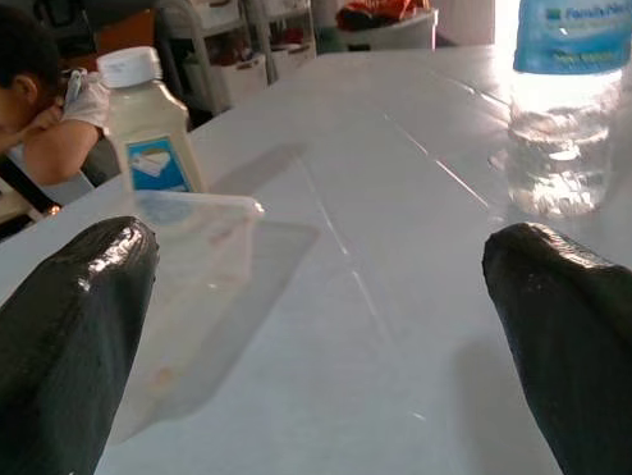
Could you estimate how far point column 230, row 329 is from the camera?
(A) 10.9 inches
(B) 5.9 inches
(A)
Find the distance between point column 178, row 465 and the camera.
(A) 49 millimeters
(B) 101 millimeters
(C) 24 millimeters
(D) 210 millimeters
(D)
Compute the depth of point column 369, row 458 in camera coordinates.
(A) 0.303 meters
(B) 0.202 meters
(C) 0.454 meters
(B)
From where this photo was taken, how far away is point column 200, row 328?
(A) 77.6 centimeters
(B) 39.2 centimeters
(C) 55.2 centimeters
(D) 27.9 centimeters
(D)
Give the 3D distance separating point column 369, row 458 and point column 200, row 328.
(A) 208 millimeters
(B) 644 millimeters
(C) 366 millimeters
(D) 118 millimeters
(D)
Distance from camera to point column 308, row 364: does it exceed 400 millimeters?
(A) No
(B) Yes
(A)
